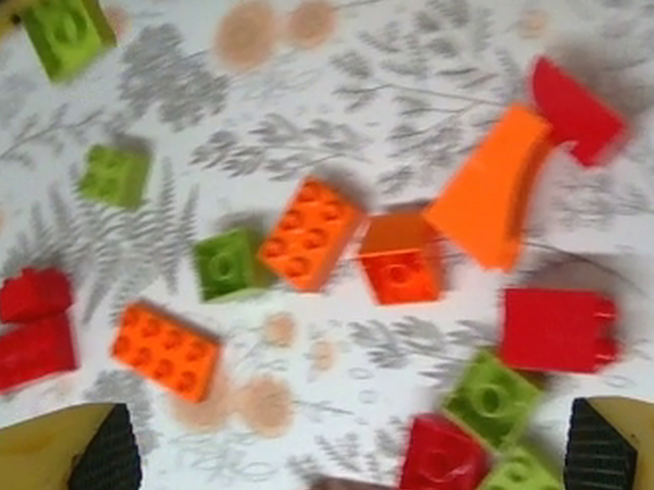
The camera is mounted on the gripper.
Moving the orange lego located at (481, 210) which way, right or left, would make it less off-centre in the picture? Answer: left
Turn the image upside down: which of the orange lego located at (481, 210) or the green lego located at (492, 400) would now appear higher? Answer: the green lego
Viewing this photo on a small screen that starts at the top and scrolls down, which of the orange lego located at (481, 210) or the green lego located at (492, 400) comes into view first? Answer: the orange lego
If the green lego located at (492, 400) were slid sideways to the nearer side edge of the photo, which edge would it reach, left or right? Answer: right
